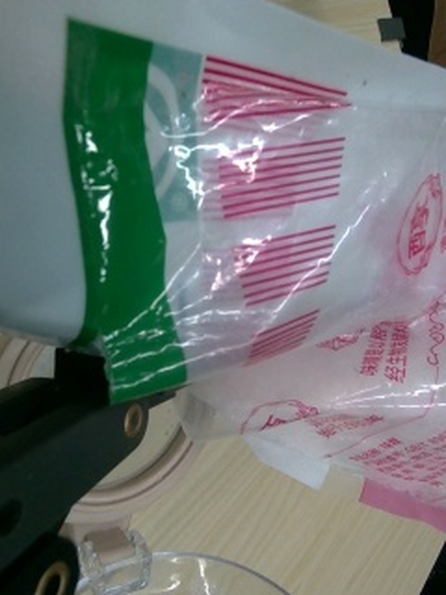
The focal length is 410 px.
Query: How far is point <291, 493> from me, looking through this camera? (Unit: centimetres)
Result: 31.1
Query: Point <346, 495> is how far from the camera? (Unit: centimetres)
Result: 35.2
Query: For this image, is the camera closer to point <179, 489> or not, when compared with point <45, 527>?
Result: No.
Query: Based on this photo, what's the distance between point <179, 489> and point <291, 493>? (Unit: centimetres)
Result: 10.3
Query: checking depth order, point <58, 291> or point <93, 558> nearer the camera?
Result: point <58, 291>
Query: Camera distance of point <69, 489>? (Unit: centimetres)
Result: 6.1
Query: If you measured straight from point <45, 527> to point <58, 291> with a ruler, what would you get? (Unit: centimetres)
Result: 3.3
